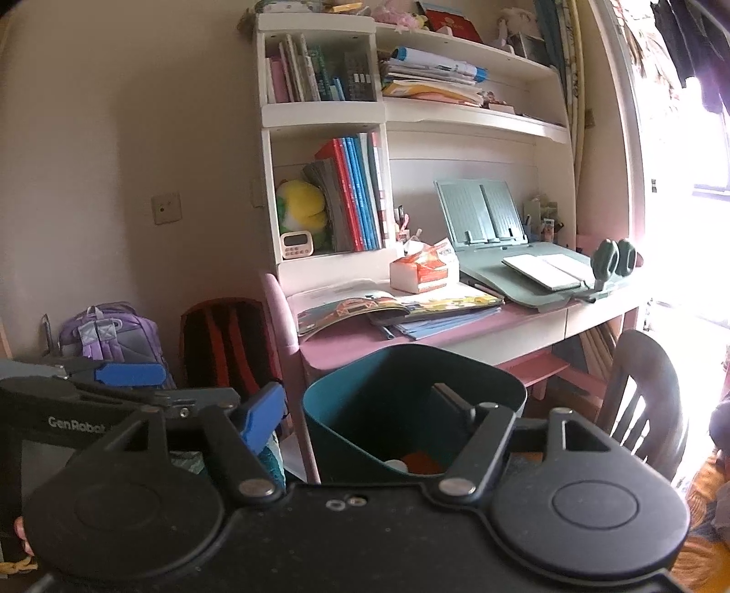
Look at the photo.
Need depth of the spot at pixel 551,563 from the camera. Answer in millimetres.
Roughly 34 mm from the viewpoint.
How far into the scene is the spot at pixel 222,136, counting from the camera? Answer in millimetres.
Estimated at 818 mm.
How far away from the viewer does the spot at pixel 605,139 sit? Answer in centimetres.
89.5 cm.
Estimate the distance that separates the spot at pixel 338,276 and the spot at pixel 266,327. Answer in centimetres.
About 27.1 cm.
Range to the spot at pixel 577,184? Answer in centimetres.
Maybe 104.1 cm.
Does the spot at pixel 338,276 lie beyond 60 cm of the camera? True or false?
true
